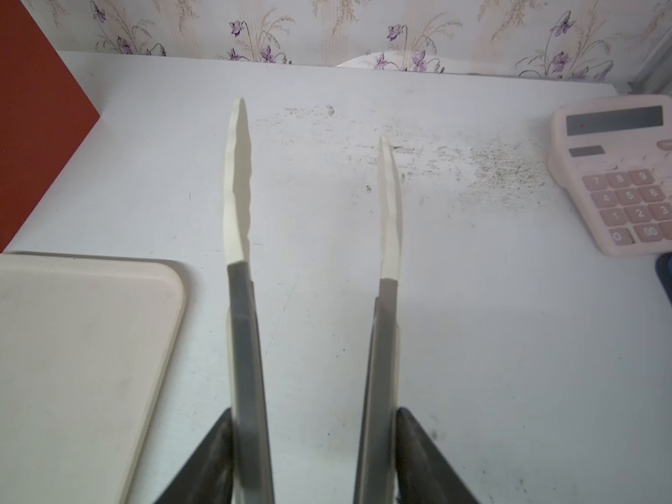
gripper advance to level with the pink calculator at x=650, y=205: 7.5 in
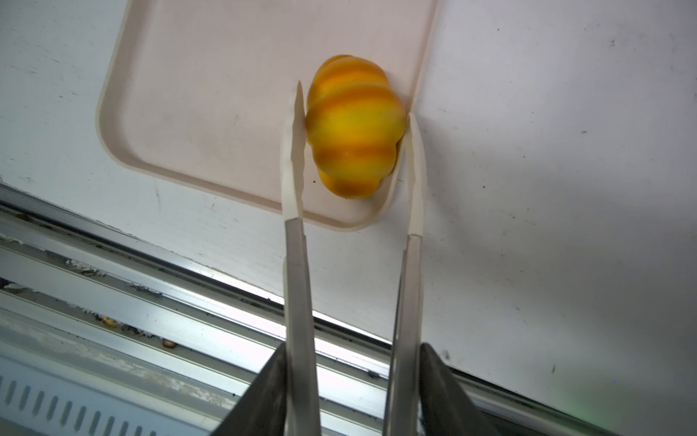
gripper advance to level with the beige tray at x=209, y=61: 6.2 in
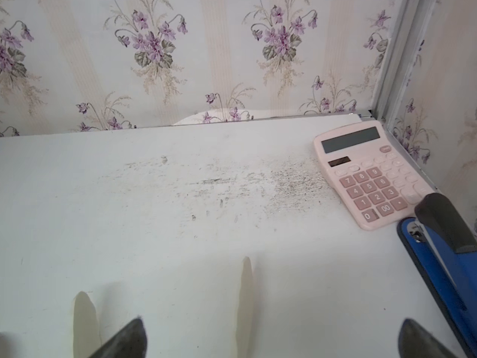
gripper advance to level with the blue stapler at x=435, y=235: 5.8 in
